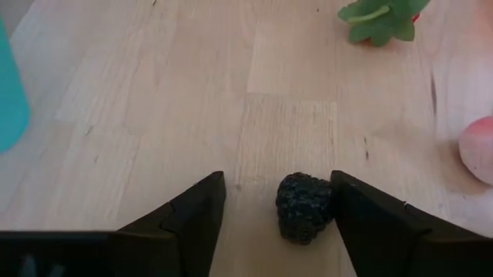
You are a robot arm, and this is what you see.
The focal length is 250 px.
Q: How far off are the gripper fingertips from the dark berry?
A: 2.9 centimeters
